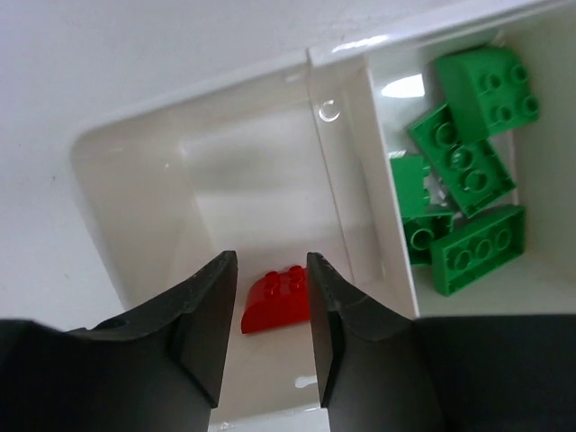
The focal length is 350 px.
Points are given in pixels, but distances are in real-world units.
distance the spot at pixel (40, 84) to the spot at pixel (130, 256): 142 millimeters
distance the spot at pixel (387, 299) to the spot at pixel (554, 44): 157 millimeters
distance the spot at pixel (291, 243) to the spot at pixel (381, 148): 97 millimeters
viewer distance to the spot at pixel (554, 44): 159 millimeters
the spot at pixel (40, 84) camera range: 205 millimeters
